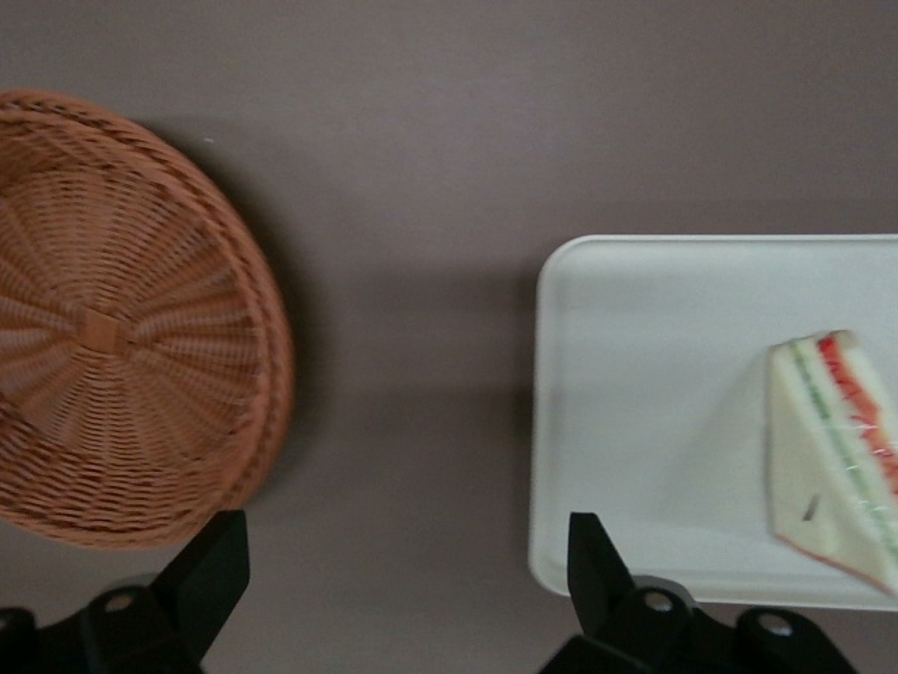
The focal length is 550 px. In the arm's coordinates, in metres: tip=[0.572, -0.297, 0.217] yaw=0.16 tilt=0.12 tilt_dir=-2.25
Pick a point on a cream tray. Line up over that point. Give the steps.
Cream tray: at (632, 421)
Going straight down, the gripper lands at: (461, 344)
Gap right in the picture: about 0.116 m
Gap up in the picture: about -0.054 m
Picture right, in the arm's axes = (cos(yaw), sin(yaw)) = (cos(0.16), sin(0.16)) = (0.987, 0.159)
Picture up, in the arm's axes = (-sin(yaw), cos(yaw)) = (-0.159, 0.987)
Move = gap right * picture right + gap up * picture up = 0.116 * (0.987, 0.159) + (-0.054) * (-0.159, 0.987) = (0.123, -0.035) m
Target = tip + move = (0.572, -0.297) + (0.123, -0.035) = (0.695, -0.332) m
Length of the move = sqrt(0.123^2 + (-0.035)^2) = 0.128 m
Lined up to begin with (within 0.02 m)? 0.128 >= 0.02, so no
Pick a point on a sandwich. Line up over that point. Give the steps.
Sandwich: at (835, 458)
Going straight down, the gripper lands at: (461, 344)
Gap right in the picture: about 0.218 m
Gap up in the picture: about -0.052 m
Picture right, in the arm's axes = (cos(yaw), sin(yaw)) = (cos(0.16), sin(0.16)) = (0.987, 0.159)
Picture up, in the arm's axes = (-sin(yaw), cos(yaw)) = (-0.159, 0.987)
Move = gap right * picture right + gap up * picture up = 0.218 * (0.987, 0.159) + (-0.052) * (-0.159, 0.987) = (0.223, -0.017) m
Target = tip + move = (0.572, -0.297) + (0.223, -0.017) = (0.795, -0.314) m
Length of the move = sqrt(0.223^2 + (-0.017)^2) = 0.224 m
Lined up to begin with (within 0.02 m)? 0.224 >= 0.02, so no
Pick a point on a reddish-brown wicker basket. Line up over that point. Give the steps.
Reddish-brown wicker basket: at (126, 323)
Going straight down, the gripper lands at: (461, 344)
Gap right in the picture: about -0.228 m
Gap up in the picture: about 0.016 m
Picture right, in the arm's axes = (cos(yaw), sin(yaw)) = (cos(0.16), sin(0.16)) = (0.987, 0.159)
Picture up, in the arm's axes = (-sin(yaw), cos(yaw)) = (-0.159, 0.987)
Move = gap right * picture right + gap up * picture up = -0.228 * (0.987, 0.159) + 0.016 * (-0.159, 0.987) = (-0.228, -0.020) m
Target = tip + move = (0.572, -0.297) + (-0.228, -0.020) = (0.344, -0.317) m
Length of the move = sqrt((-0.228)^2 + (-0.020)^2) = 0.229 m
Lined up to begin with (within 0.02 m)? 0.229 >= 0.02, so no
